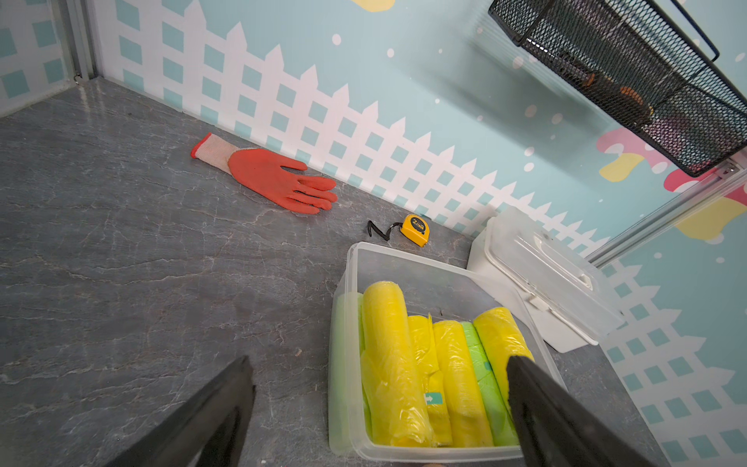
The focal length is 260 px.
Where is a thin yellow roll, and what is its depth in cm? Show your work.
Pixel: (499, 333)
Endpoints: (490, 364), (528, 349)
Size in the image = √((528 − 490)² + (364 − 349)²) = 41 px
Physical size ≈ 5.0 cm
Depth = focal length × physical size ÷ size in the image = 260 × 5.0 ÷ 41 = 31.7 cm
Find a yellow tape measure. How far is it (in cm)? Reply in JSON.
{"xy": [413, 227], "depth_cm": 52.1}
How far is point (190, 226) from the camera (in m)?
0.33
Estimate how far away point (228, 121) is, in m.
0.50
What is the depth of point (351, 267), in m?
0.29
